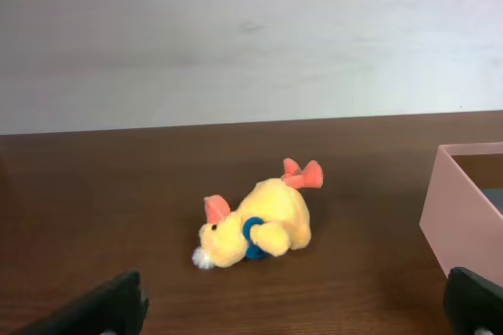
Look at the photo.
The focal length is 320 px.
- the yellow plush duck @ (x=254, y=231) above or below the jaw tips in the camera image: above
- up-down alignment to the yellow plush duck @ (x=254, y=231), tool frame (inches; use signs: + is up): -4.2
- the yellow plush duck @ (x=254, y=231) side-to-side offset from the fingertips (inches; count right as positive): -1.6
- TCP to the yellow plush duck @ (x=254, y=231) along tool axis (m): 0.172
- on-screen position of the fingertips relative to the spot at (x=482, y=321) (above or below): above
